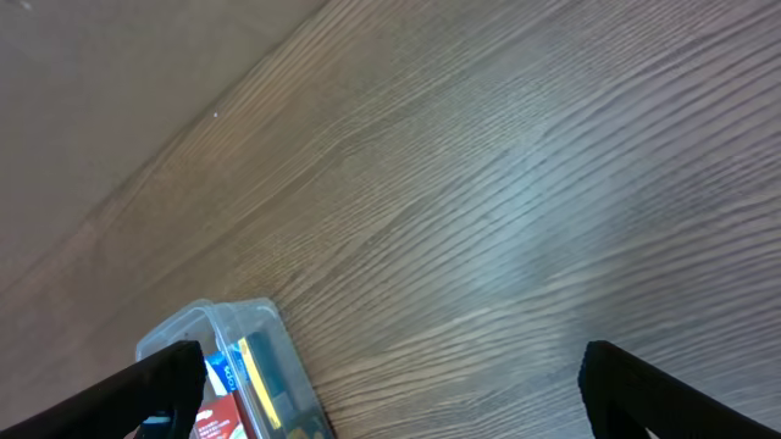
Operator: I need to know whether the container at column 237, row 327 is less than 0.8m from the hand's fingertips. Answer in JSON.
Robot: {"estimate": true}
